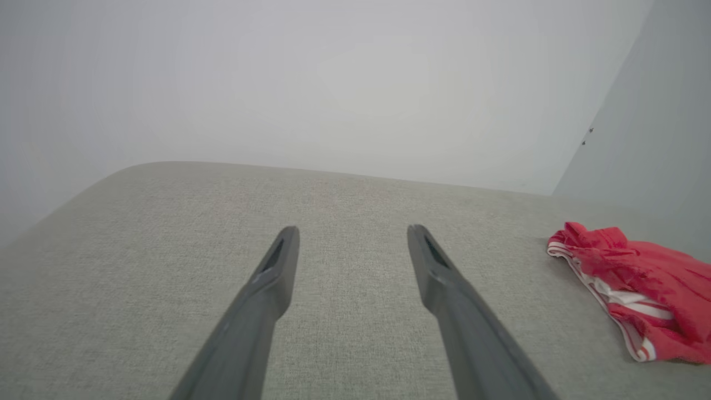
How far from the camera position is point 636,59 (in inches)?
23.75

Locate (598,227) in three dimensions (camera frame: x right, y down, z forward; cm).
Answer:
(39.2, 5.7, 42.3)

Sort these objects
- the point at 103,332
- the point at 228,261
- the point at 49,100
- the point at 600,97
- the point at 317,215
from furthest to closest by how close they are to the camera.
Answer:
1. the point at 600,97
2. the point at 49,100
3. the point at 317,215
4. the point at 228,261
5. the point at 103,332

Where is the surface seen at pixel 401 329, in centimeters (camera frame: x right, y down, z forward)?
(4.0, 11.6, 22.8)

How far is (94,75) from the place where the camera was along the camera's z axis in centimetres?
52.1

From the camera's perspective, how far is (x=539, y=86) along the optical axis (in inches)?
25.12

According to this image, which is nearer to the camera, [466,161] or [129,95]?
[129,95]

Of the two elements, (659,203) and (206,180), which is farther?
(659,203)

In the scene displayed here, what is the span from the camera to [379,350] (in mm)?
212

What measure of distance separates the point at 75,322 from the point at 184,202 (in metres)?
0.181

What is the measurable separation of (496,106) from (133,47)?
0.784m

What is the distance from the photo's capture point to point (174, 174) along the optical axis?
1.423ft

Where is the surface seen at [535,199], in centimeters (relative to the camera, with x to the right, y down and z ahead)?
(33.2, 1.3, 49.3)

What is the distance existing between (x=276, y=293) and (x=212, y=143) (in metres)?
0.634

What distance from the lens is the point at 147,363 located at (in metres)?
0.183

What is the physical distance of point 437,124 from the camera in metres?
0.658

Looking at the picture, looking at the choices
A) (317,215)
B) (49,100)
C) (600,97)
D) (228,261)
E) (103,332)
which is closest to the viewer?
(103,332)

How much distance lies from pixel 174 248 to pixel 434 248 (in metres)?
0.289

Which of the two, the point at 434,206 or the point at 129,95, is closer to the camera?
the point at 434,206

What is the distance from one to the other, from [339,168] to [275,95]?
8.71 inches

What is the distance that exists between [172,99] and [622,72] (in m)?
1.042

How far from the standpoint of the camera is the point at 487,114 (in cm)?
66.0

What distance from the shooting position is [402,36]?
21.76 inches
